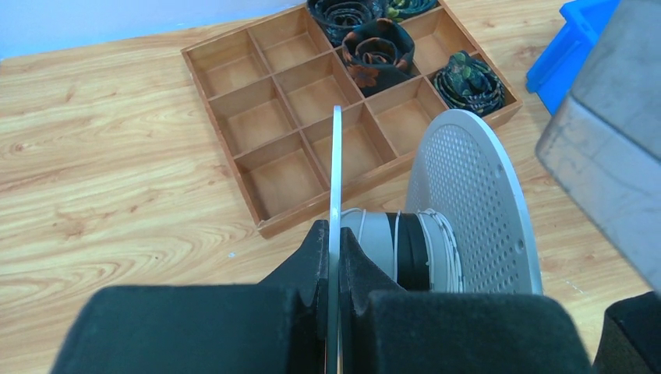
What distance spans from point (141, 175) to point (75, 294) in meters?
0.150

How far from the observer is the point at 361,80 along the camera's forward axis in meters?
0.398

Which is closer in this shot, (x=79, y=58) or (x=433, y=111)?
(x=433, y=111)

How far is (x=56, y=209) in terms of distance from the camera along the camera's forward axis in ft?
1.315

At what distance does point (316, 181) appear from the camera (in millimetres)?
413

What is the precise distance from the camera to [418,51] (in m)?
0.480

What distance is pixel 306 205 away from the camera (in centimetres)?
35.5

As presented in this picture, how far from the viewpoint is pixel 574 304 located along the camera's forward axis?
0.370 m

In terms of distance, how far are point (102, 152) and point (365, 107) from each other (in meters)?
0.339

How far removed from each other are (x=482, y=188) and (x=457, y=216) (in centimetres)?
2.9

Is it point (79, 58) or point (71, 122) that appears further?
point (79, 58)

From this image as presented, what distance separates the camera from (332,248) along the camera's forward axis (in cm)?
10.9

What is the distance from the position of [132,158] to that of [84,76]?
6.17 inches

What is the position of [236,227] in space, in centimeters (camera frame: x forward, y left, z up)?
(39.6, 11.8, -4.4)

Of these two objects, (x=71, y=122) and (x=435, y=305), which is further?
(x=71, y=122)

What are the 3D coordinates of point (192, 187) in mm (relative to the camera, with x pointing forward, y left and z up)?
(412, 177, 4)

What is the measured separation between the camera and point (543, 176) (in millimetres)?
422
